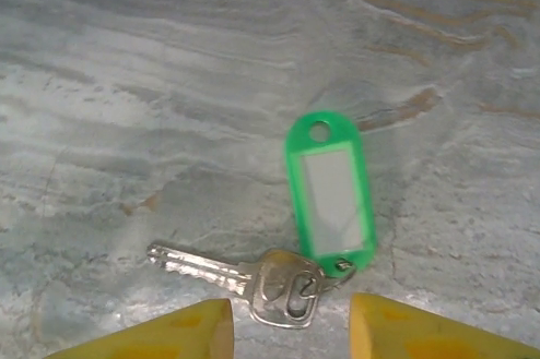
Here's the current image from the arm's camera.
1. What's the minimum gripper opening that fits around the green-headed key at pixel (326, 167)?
About 2.2 cm.
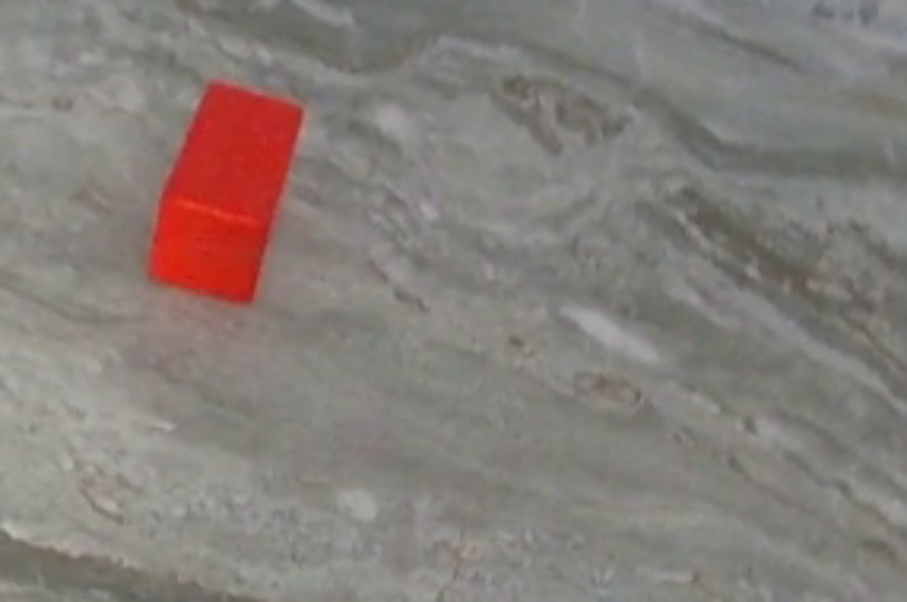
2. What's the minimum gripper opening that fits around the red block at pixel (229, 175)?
About 3.0 cm.
